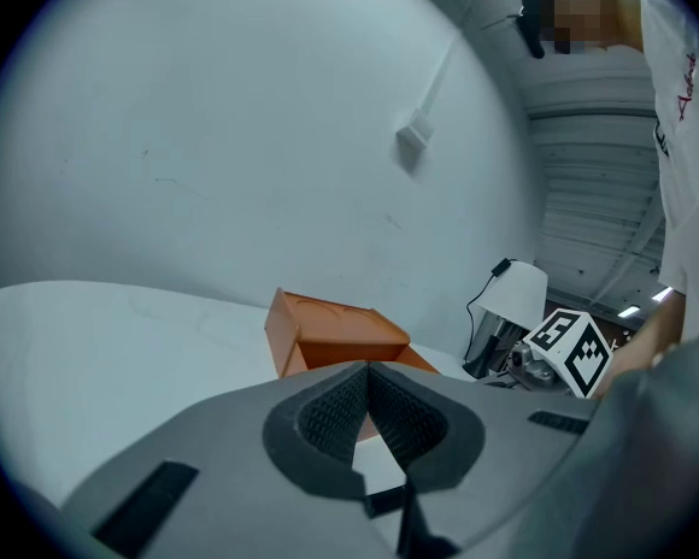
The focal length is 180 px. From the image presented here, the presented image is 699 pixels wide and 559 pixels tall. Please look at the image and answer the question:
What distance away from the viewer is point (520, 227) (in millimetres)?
965

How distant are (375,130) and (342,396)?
526 millimetres

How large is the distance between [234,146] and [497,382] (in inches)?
21.99

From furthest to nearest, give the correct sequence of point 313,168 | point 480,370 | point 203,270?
point 480,370 > point 313,168 > point 203,270

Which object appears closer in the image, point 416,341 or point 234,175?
point 234,175

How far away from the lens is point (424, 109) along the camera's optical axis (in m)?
0.399

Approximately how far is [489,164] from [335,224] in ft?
2.708

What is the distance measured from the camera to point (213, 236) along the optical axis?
30.6cm

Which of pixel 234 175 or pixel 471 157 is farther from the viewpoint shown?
pixel 471 157

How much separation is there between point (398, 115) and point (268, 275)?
536mm

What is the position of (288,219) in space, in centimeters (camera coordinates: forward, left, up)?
(36.1, 12.8, 12.4)

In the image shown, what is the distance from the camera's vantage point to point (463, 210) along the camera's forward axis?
0.603 metres

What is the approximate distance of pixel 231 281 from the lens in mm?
344

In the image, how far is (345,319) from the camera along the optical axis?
33.6cm

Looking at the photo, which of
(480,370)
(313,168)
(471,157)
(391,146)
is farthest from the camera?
(471,157)

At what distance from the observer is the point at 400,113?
38.1 centimetres

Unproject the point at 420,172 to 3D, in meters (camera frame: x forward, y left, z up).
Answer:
(0.467, -0.206, 0.319)

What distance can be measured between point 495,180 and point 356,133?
794 millimetres

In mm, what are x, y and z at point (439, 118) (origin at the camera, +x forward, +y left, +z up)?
(435, -289, 536)

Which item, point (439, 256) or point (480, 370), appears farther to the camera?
point (439, 256)

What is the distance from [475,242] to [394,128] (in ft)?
1.965

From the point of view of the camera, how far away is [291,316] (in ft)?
0.774

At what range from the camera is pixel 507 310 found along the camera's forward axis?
377 millimetres
